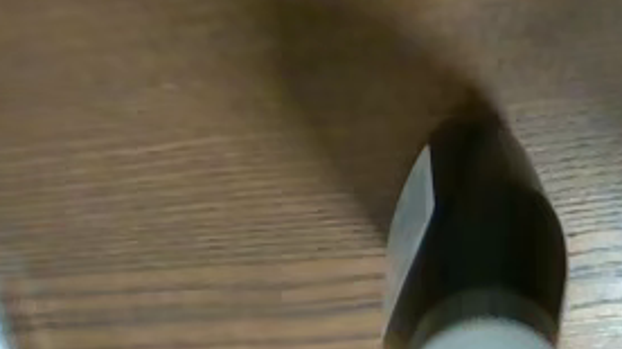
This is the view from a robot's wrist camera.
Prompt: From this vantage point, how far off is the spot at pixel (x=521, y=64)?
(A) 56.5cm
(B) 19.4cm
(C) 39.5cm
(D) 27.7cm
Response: (B) 19.4cm

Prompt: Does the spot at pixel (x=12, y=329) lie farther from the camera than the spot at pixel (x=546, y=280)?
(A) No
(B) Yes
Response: (B) Yes

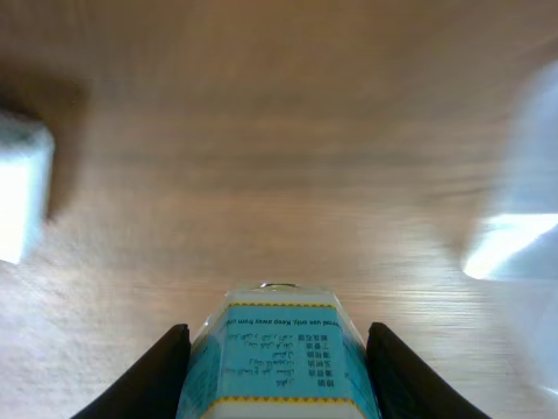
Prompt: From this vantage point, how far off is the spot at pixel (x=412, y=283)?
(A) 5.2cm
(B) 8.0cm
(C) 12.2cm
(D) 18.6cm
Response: (D) 18.6cm

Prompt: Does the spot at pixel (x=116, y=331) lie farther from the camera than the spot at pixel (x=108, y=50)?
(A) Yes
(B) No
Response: (A) Yes

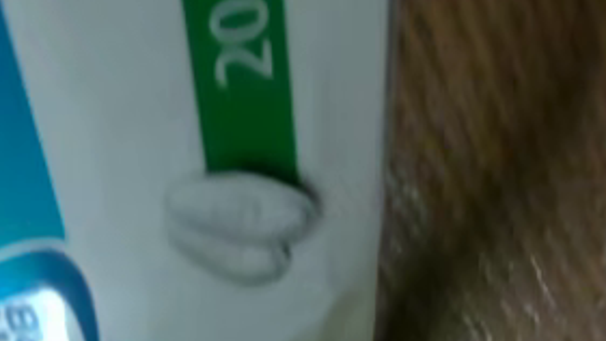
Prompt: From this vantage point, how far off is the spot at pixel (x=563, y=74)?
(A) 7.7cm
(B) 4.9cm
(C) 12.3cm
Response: (A) 7.7cm

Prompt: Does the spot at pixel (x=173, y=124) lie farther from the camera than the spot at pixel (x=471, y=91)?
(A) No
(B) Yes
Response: (A) No

